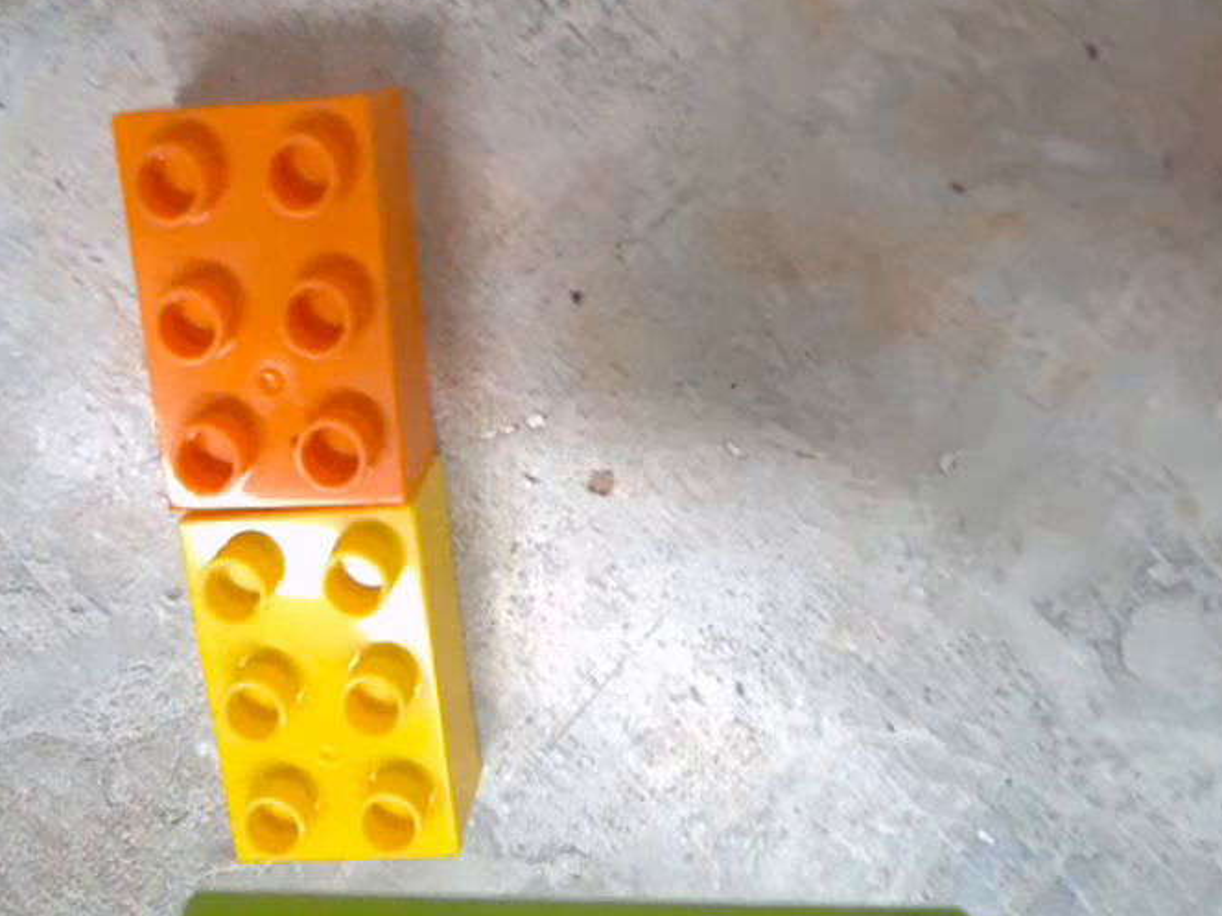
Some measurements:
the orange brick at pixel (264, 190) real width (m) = 0.034
